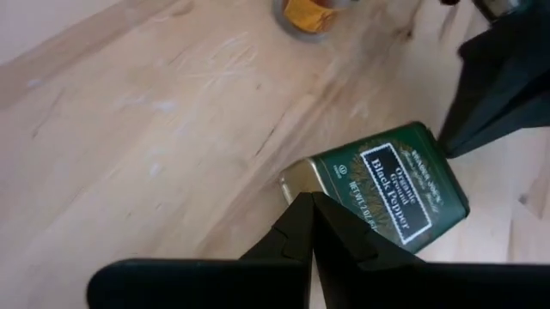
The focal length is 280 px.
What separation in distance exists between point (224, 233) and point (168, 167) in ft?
0.125

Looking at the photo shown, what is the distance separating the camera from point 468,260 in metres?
0.174

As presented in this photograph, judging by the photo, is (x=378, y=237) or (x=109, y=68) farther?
(x=109, y=68)

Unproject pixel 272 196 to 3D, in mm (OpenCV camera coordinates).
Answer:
(-2, 19, 137)

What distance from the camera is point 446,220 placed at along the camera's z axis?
0.128 metres

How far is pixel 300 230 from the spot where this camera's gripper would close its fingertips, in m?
0.038

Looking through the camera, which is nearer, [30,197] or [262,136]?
[30,197]

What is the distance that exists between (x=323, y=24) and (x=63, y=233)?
169 millimetres

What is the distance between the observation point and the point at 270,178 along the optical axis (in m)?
0.140

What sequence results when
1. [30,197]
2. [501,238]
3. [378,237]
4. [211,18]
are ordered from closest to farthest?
[378,237] → [30,197] → [211,18] → [501,238]

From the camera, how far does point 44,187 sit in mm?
103

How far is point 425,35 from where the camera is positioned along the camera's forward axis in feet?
0.802

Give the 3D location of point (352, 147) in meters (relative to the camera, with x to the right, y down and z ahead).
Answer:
(0.033, -0.005, 0.123)

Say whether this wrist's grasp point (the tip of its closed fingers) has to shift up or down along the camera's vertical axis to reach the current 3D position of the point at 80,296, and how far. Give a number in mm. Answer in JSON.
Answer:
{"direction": "down", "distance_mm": 30}

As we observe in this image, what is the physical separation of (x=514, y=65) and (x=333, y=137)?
99 mm

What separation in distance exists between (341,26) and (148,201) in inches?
6.92

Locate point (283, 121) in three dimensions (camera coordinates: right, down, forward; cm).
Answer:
(0.3, -2.0, 15.4)

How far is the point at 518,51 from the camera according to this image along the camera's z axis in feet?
0.465

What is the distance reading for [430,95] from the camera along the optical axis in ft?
0.710

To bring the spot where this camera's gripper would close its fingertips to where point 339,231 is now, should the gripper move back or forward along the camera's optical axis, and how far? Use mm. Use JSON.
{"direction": "back", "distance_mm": 38}

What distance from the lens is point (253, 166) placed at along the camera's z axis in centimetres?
13.8

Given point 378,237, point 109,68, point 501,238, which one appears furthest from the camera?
point 501,238

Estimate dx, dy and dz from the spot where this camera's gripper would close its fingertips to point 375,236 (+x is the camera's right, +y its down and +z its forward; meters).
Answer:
(0.014, 0.000, -0.041)

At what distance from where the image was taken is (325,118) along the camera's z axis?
16.7cm

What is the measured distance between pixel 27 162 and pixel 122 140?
0.107 ft

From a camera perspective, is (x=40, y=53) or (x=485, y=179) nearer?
(x=40, y=53)

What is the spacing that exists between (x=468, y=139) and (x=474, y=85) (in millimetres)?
34
